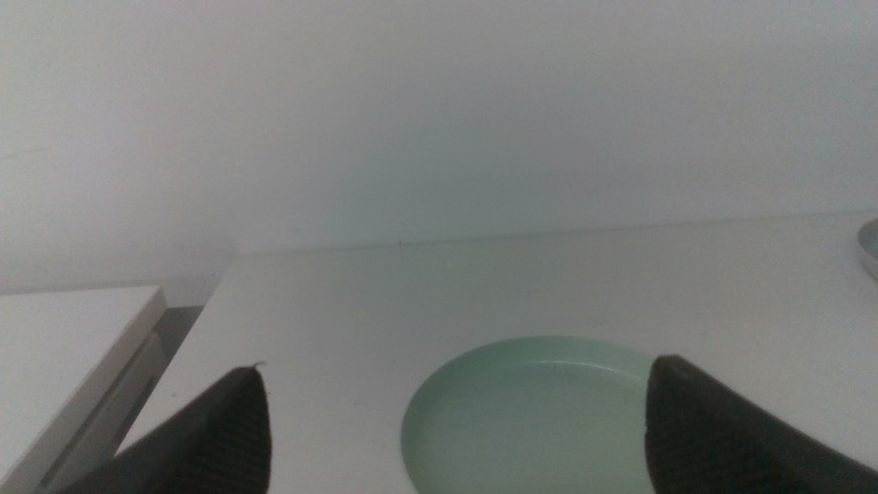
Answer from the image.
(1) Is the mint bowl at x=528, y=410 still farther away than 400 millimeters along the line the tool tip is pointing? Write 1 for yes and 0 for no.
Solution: 0
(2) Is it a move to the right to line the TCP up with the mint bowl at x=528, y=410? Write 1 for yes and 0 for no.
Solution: 1
